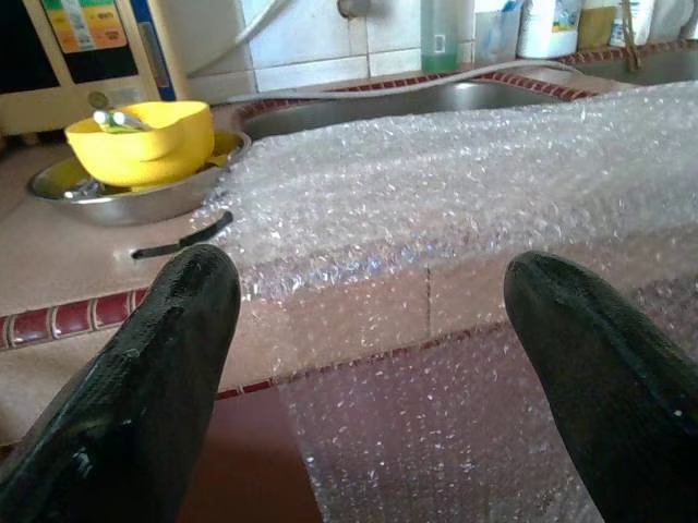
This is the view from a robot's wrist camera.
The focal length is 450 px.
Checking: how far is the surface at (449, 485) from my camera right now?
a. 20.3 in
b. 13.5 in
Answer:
b.
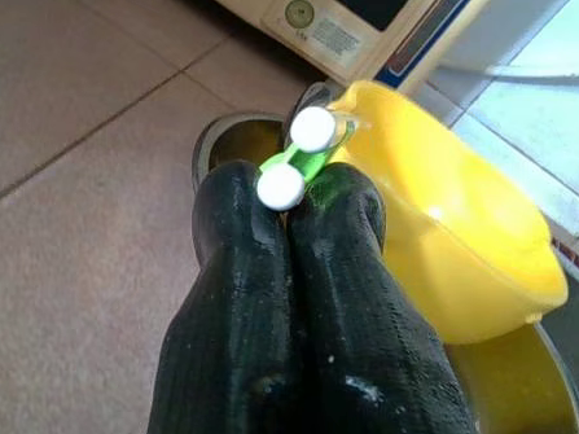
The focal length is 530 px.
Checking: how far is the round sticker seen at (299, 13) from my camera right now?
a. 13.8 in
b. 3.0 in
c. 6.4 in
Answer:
a.
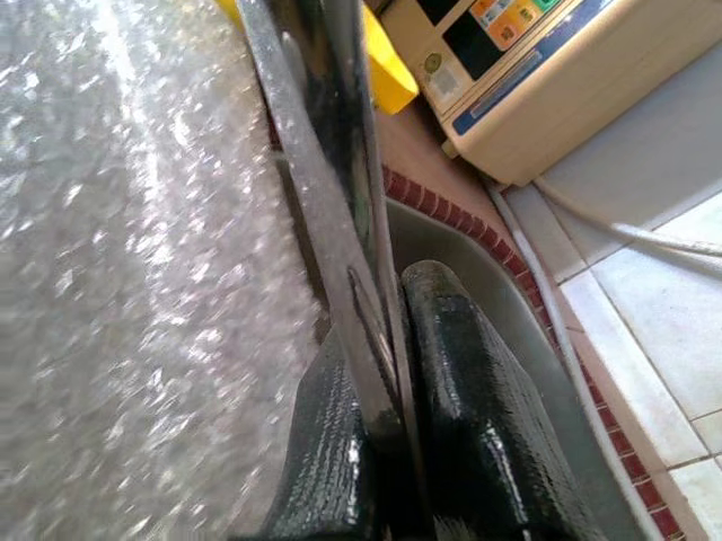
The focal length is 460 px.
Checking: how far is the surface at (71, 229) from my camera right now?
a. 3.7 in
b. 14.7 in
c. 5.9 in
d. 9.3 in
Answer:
a.
